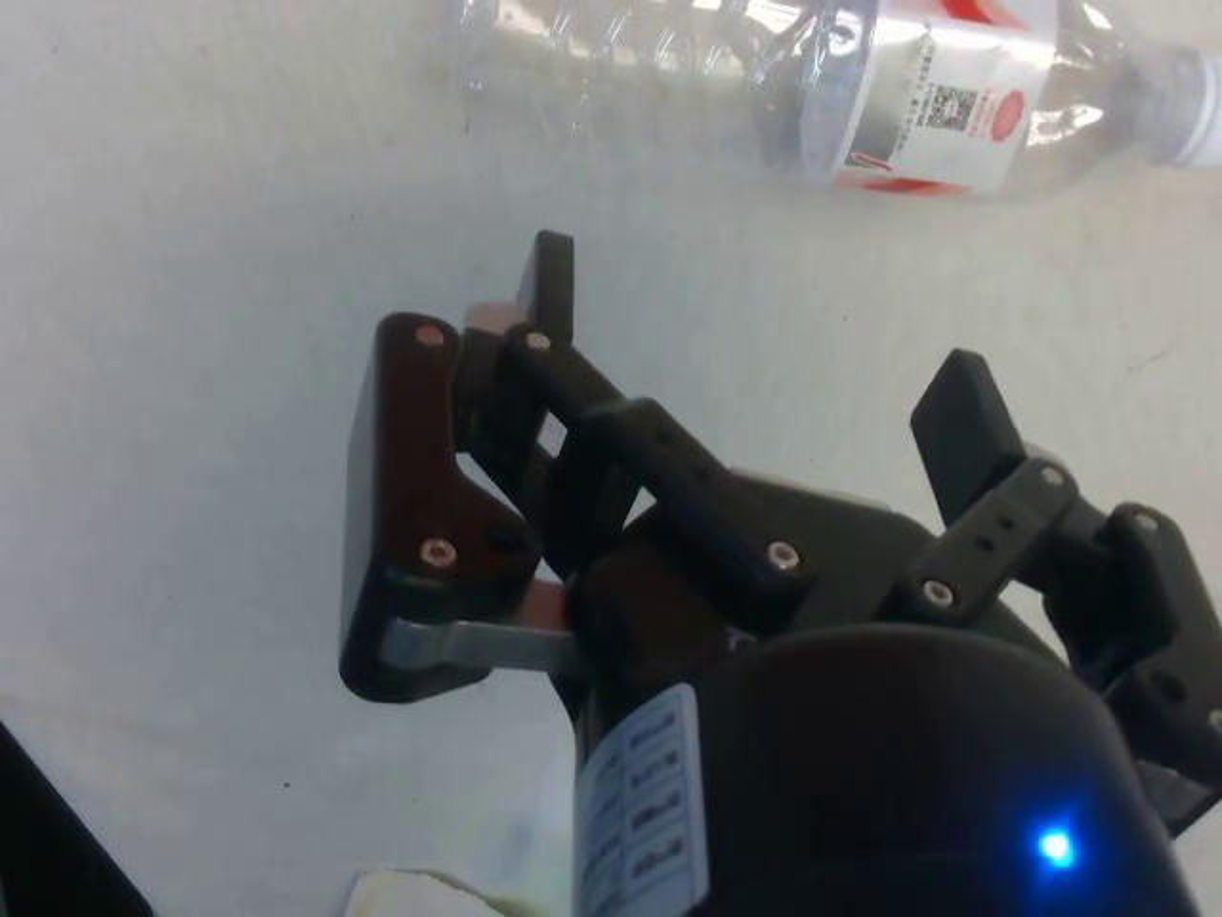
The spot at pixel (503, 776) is 0.0 cm above the table.
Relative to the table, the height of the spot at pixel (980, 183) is 5.7 cm.
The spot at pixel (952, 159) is 5.9 cm above the table.
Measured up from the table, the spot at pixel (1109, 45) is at 4.9 cm.
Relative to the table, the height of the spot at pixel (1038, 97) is 5.7 cm.
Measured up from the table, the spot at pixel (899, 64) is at 5.9 cm.
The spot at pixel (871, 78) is 6.0 cm above the table.
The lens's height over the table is 35.6 cm.
